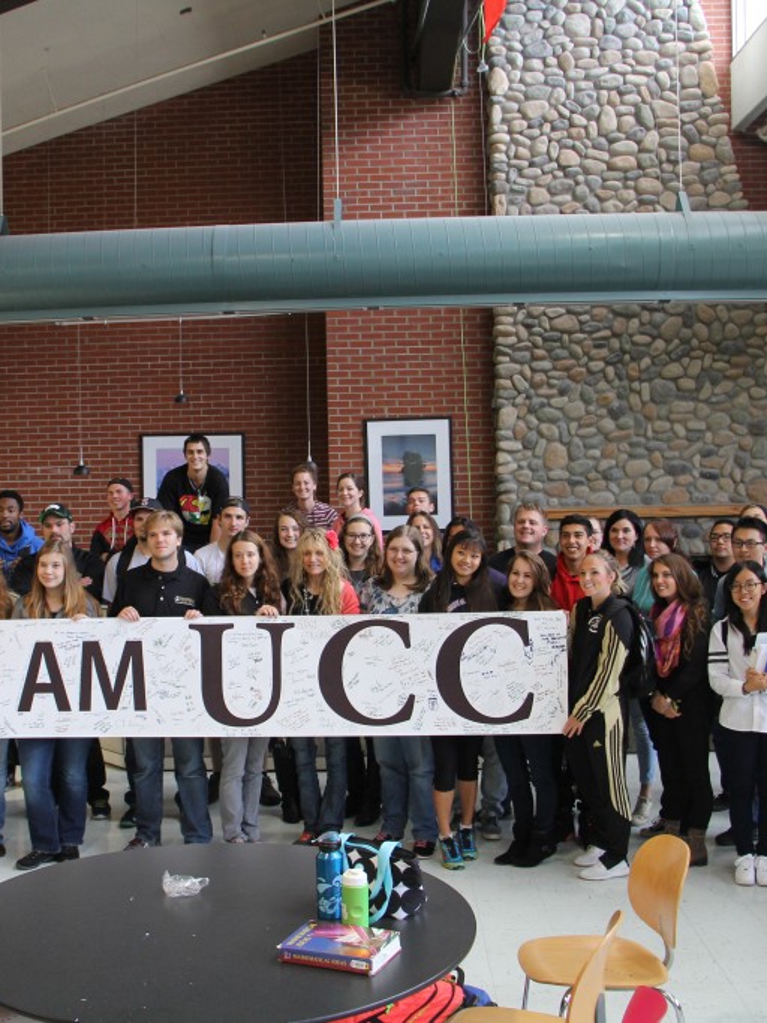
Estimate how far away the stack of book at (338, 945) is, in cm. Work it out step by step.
Opposite edges: (284, 939), (397, 955)
Physical size: about 26.3 cm
Size in the image = sqrt((397 - 284)^2 + (955 - 939)^2) = 114 px
Focal length: about 1180 px
Depth = focal length * physical size / size in the image = 1180 * 26.3 / 114 = 272.2 cm
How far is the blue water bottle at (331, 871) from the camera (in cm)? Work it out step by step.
Opposite edges: (332, 831), (332, 922)
Physical size: about 22.5 cm
Size in the image = 922 - 831 = 91 px
Depth = focal length * physical size / size in the image = 1180 * 22.5 / 91 = 291.8 cm
